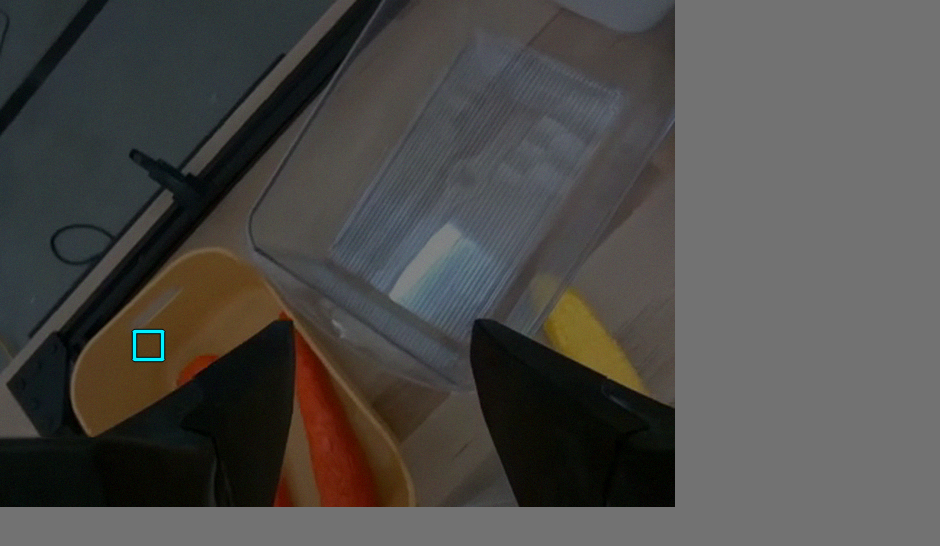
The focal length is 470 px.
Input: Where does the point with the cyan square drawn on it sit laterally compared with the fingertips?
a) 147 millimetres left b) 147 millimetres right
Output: a
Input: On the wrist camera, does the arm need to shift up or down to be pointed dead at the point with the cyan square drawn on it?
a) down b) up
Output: a
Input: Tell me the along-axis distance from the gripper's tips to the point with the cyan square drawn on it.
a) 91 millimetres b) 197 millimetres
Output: b
